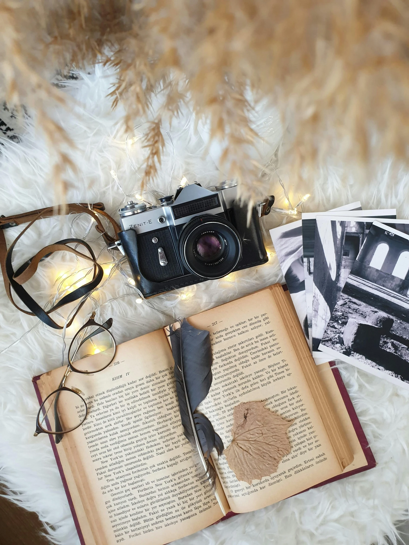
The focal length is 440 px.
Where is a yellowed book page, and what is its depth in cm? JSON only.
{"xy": [270, 382], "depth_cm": 41.8}
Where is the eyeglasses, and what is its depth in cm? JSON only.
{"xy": [83, 362], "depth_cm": 41.8}
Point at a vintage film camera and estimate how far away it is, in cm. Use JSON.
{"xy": [191, 238], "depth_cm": 39.2}
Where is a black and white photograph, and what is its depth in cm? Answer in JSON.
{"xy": [309, 258], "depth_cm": 43.9}
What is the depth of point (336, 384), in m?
0.430
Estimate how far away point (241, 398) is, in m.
0.414
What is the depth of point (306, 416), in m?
0.416
